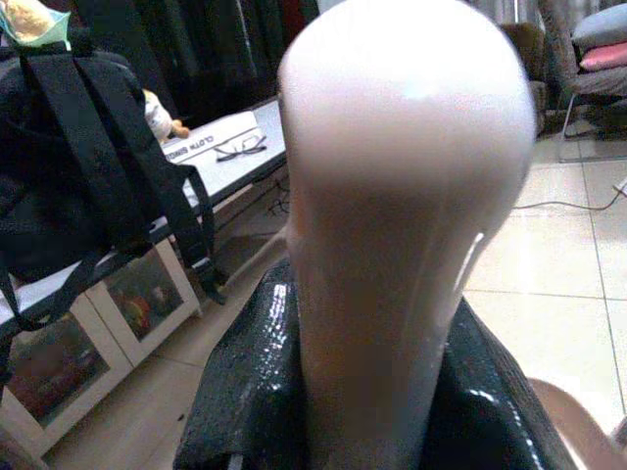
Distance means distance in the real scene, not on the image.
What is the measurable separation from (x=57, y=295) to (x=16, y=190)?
14.4 cm

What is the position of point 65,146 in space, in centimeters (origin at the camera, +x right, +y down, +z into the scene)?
(-30.0, -10.6, 47.4)

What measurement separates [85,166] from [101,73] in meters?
0.119

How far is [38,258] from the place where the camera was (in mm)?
534

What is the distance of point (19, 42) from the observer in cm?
44.3

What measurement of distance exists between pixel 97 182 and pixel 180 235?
126 millimetres

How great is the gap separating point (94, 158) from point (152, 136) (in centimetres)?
8.1

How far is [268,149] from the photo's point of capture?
90.1cm

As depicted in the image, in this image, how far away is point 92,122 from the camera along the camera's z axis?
1.533ft

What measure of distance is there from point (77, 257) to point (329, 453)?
23.50 inches

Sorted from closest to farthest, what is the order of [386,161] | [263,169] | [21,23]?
[386,161]
[21,23]
[263,169]

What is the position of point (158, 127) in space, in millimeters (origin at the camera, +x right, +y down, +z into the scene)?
(-265, -179, 667)

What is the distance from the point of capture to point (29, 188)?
0.509 metres

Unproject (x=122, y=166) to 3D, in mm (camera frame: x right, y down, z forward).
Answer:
(-246, -86, 506)

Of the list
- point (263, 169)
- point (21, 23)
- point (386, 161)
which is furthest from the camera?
point (263, 169)

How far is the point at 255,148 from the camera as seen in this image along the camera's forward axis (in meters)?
0.928

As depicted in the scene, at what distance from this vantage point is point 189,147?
108.1cm

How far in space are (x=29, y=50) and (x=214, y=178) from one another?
15.04 inches

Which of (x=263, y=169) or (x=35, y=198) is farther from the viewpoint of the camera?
(x=263, y=169)

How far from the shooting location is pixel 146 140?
514 mm

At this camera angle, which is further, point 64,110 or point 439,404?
point 64,110

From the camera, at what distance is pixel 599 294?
1079 millimetres

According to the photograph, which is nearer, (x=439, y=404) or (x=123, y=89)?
(x=439, y=404)
